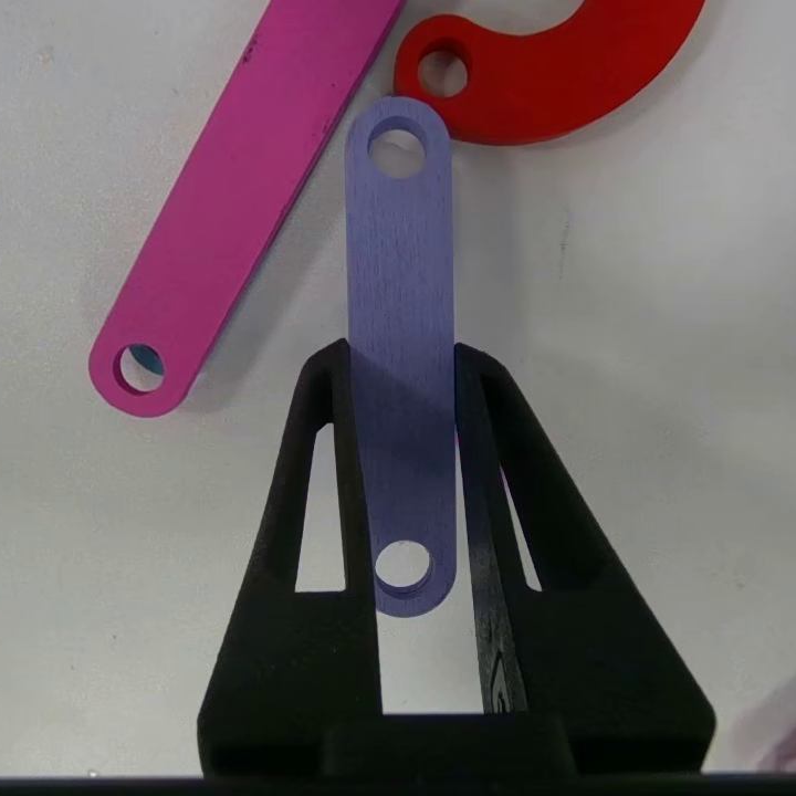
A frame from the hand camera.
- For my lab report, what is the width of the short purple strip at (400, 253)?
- Somewhere near 0.017 m.
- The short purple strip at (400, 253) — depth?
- Close to 0.116 m.
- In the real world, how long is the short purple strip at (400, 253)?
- I make the short purple strip at (400, 253) about 0.088 m.
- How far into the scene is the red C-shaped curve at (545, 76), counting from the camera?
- Depth: 0.130 m.
